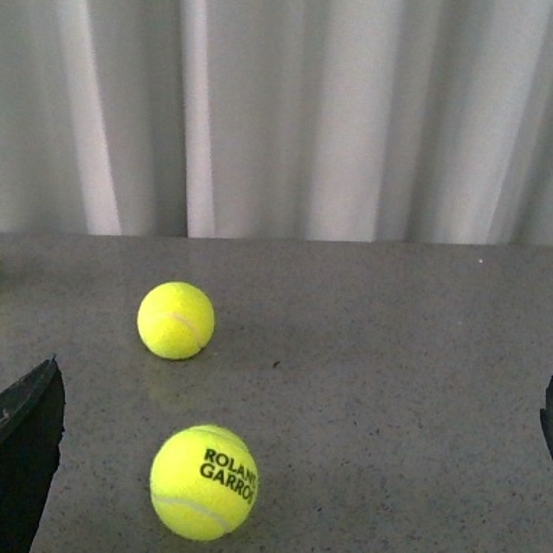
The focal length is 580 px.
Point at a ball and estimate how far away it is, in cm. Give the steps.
Pixel: (204, 471)
Edges: (178, 432), (227, 532)
Size in the image = √((227 − 178)² + (532 − 432)²) = 111 px
Real size ≈ 6.5 cm
Depth = focal length × real size / size in the image = 580 × 6.5 / 111 = 34.0 cm
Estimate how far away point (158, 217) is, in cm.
74.3
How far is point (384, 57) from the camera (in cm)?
60.0
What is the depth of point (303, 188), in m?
0.72
